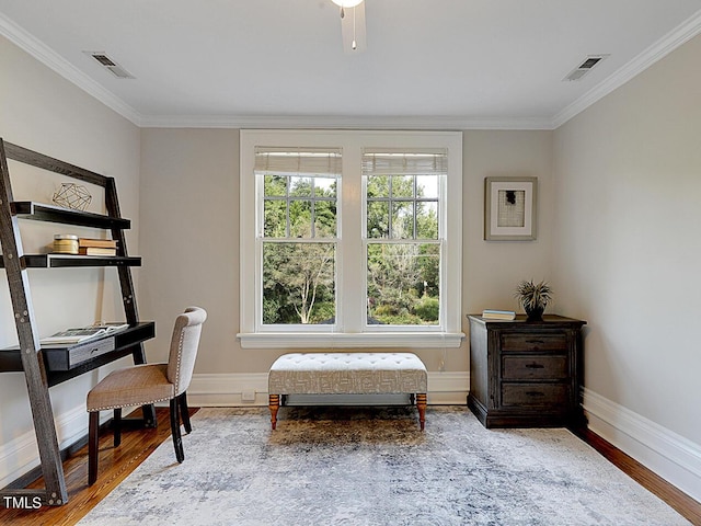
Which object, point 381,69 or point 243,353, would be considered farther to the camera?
point 243,353

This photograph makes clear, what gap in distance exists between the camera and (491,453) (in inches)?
112

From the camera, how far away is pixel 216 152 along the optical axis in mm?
3859

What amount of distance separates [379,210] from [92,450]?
285cm

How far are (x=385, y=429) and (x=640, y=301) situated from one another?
2.03 meters

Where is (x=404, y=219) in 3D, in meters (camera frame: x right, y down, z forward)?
(0.52, -0.41, 3.98)

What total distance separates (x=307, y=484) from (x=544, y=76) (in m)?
3.16

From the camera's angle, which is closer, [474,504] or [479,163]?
[474,504]

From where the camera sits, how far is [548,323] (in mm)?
3295

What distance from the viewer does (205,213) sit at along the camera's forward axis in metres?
3.86

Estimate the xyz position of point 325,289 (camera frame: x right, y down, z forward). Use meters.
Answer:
(-0.24, 0.26, 3.96)

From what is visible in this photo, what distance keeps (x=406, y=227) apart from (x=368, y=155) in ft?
2.53

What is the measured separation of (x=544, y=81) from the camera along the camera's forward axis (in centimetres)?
307

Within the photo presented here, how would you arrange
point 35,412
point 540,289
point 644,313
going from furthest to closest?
point 540,289 → point 644,313 → point 35,412

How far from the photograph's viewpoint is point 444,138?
3893mm

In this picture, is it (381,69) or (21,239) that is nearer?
(21,239)

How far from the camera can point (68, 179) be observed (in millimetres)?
2896

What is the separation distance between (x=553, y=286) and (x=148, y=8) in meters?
3.74

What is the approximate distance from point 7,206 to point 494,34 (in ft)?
9.28

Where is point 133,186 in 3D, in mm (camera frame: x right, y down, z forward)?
(-1965, -688, 3754)

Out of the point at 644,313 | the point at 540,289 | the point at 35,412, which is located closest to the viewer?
the point at 35,412

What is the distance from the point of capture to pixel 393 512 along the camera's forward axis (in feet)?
7.09

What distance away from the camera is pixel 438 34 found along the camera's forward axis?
2420 millimetres
